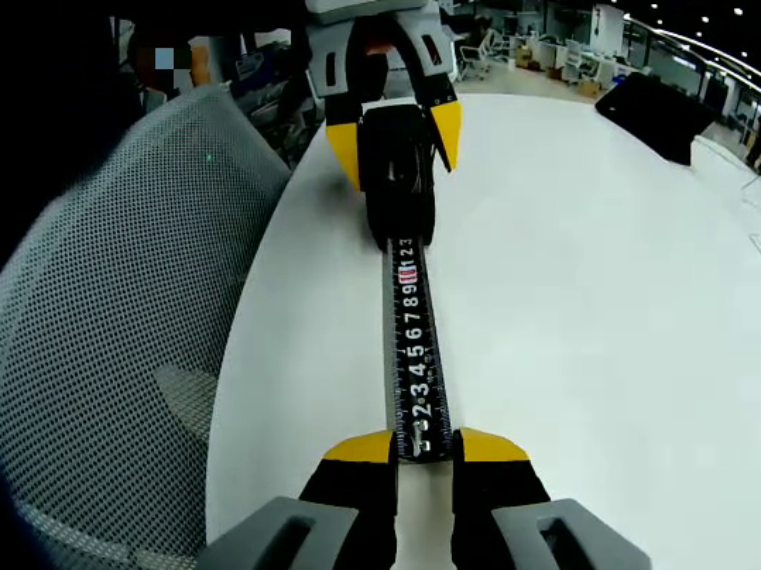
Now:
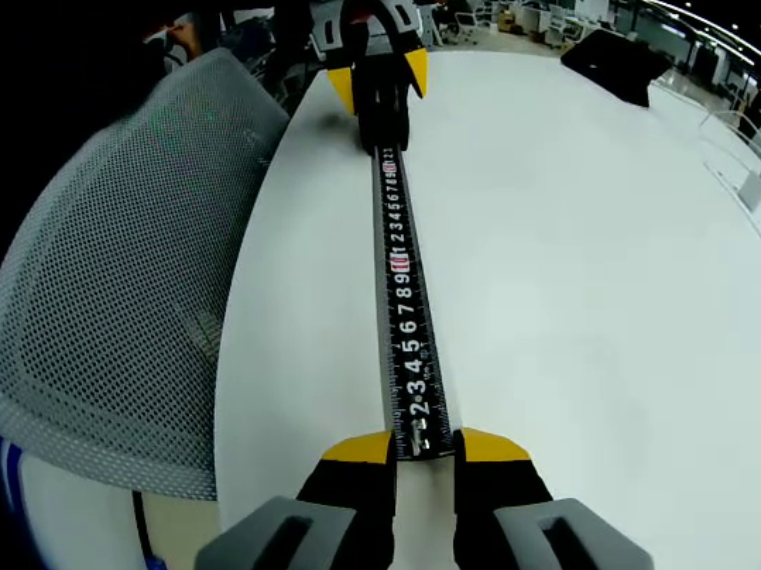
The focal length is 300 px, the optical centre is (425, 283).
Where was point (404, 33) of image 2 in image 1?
[432, 76]
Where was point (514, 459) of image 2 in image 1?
on the gripper
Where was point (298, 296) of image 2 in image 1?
[291, 467]
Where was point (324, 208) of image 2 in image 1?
[321, 335]
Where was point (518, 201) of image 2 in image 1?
[576, 340]
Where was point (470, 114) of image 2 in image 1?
[511, 191]
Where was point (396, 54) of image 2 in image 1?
[419, 106]
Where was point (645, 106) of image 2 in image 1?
[687, 165]
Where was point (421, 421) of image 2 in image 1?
on the gripper
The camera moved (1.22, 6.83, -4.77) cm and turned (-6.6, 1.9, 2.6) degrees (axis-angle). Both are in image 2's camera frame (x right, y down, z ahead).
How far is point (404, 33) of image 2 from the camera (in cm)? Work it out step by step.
In image 1: (432, 76)
Lens distortion: too large to triangulate
Depth by eye: about 20.0 cm
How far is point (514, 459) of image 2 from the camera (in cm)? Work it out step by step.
In image 1: it moves with the camera, so can't triangulate
Depth by eye: about 7.9 cm
